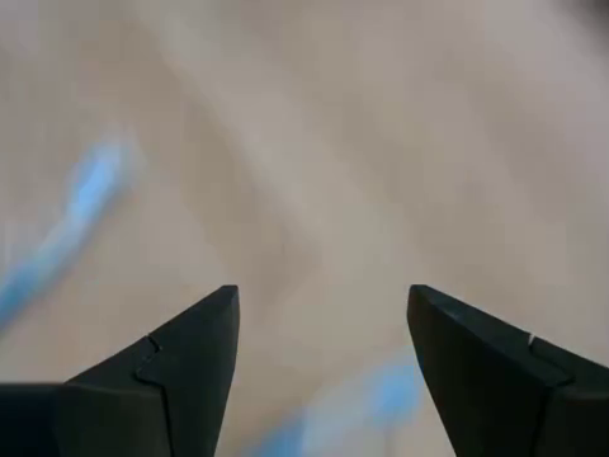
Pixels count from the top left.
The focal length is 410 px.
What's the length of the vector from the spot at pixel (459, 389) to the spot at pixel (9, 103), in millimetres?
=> 252mm.
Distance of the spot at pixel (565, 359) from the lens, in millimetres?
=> 68mm.
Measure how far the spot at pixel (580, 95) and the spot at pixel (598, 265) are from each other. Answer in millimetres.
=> 123mm.
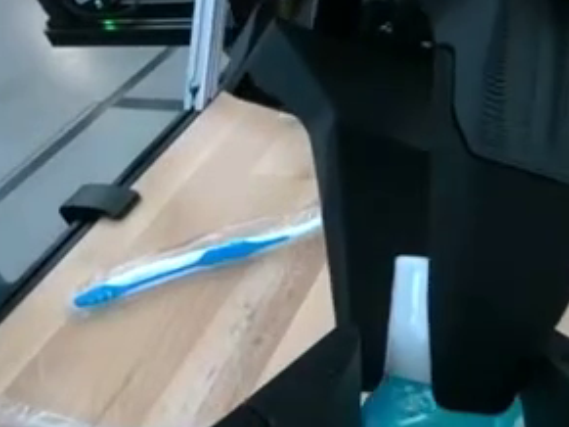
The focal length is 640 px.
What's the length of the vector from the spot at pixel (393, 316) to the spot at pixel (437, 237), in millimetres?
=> 19mm.
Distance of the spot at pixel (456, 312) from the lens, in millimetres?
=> 85mm.
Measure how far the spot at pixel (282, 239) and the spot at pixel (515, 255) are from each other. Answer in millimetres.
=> 303mm.
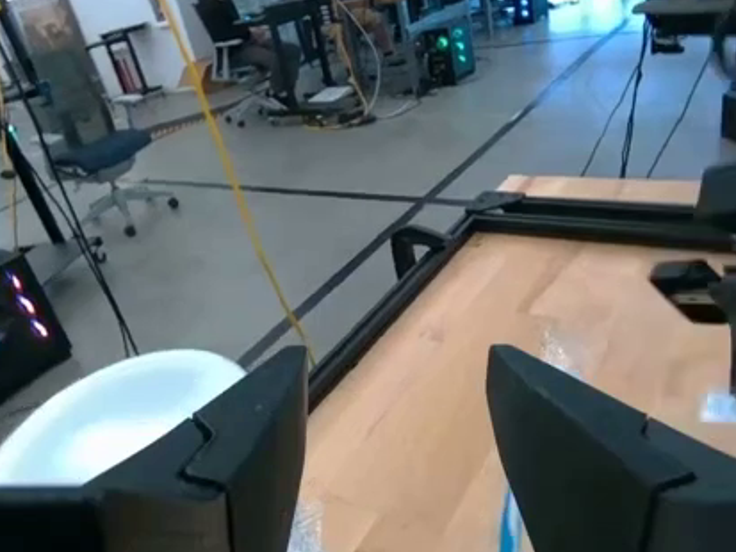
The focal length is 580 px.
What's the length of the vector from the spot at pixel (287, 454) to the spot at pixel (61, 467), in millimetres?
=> 154mm.
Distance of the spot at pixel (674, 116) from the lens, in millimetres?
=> 3223mm.
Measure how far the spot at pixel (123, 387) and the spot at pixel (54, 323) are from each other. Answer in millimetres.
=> 2378mm.
